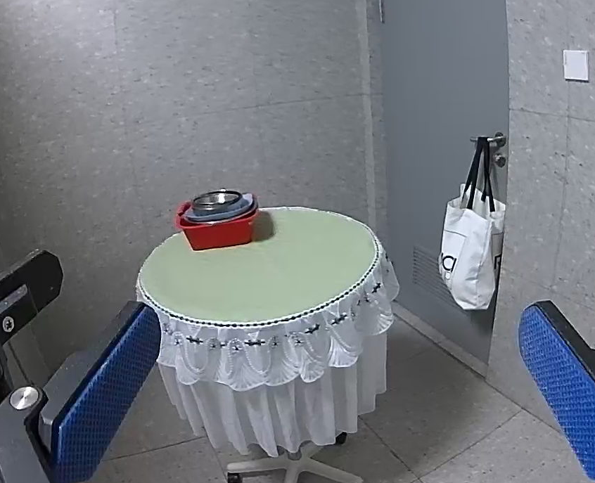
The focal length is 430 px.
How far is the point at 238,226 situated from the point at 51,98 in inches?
41.51

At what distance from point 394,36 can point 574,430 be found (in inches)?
79.01

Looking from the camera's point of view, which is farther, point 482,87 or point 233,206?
point 482,87

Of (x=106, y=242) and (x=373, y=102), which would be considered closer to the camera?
(x=106, y=242)

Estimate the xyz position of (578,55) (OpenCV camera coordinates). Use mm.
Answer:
(769, -493, 917)

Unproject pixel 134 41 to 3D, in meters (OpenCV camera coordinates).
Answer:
(-0.678, -0.777, 1.521)

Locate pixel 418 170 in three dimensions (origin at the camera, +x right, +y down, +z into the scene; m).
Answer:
(0.556, -0.323, 1.918)

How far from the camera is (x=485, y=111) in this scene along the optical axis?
1419 mm

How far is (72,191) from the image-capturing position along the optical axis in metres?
1.620

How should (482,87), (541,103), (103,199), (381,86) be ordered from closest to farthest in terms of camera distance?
(541,103) → (482,87) → (103,199) → (381,86)

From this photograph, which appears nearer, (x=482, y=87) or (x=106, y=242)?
(x=482, y=87)

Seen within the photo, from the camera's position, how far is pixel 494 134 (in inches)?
55.67

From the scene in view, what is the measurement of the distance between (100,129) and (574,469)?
219.1 cm

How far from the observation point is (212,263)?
1.031 metres

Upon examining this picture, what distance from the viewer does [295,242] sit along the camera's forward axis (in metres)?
1.100

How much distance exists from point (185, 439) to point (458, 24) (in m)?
1.901

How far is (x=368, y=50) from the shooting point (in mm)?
1927

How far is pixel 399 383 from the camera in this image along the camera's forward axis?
172.6 centimetres

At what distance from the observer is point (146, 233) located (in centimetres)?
182.0

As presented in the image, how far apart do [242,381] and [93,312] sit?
1.336 m

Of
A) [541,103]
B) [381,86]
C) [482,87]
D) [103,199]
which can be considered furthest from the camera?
[381,86]

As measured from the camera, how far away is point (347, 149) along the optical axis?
2104 mm

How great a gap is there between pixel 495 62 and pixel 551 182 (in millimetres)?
481
